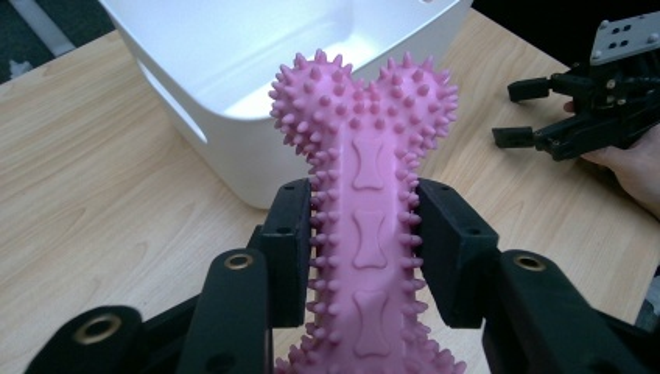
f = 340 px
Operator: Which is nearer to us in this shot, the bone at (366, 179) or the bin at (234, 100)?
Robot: It looks like the bone is nearer.
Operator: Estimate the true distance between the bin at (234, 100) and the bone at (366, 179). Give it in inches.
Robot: Somewhere around 12.1 in.
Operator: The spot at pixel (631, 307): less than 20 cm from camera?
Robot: no
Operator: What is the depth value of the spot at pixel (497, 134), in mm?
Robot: 353 mm, roughly.
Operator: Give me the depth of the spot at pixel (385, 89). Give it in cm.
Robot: Roughly 8.8 cm from the viewpoint.
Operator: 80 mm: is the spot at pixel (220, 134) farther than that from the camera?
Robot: yes
